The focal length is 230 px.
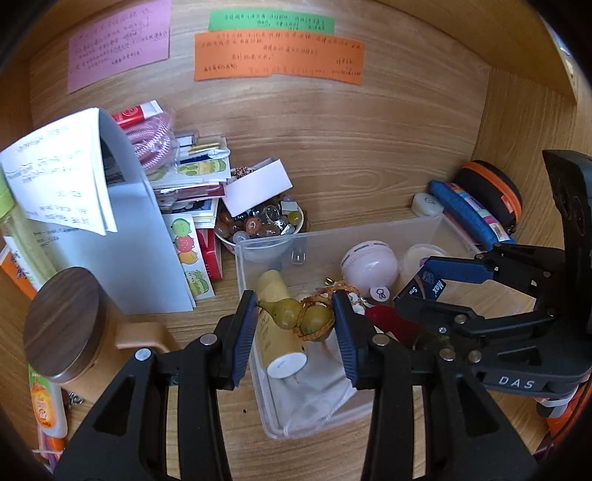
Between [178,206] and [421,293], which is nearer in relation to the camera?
[421,293]

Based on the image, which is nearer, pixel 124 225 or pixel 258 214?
pixel 124 225

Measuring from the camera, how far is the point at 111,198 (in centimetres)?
12.6

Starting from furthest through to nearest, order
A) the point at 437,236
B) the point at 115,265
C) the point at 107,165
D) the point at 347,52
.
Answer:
the point at 437,236
the point at 347,52
the point at 115,265
the point at 107,165

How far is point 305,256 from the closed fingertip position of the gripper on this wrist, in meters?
0.107

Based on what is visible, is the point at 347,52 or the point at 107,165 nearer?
the point at 107,165

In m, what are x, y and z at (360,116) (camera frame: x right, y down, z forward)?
(0.090, -0.172, 0.274)

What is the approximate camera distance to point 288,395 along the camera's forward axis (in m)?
0.143

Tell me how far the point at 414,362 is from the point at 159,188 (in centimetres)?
19.2

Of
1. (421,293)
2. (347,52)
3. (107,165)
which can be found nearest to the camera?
(107,165)

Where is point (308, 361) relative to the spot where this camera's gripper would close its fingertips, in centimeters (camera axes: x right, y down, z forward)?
(0.9, 5.5, 2.1)

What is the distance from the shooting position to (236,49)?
0.587 feet

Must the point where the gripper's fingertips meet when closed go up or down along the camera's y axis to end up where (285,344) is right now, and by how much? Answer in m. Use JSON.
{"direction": "down", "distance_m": 0.038}

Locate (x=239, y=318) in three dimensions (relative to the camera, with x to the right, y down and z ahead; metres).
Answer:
(-0.024, 0.034, 0.092)

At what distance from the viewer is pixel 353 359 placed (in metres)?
0.073

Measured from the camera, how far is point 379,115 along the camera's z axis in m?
0.279

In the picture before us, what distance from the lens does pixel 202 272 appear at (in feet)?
0.690

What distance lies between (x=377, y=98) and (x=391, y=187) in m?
0.160

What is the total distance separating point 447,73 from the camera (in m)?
0.240

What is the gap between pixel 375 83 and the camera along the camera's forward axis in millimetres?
244

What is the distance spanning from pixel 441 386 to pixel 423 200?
396mm

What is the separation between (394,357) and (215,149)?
211 millimetres

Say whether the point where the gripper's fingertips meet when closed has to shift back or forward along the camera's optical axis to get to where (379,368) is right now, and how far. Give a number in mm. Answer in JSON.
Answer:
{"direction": "back", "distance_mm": 64}

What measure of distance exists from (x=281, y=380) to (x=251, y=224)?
154 millimetres

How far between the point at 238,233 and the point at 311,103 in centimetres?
18.2

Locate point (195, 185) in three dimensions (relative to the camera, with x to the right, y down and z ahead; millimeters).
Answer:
(-78, -42, 162)

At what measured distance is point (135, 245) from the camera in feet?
0.528
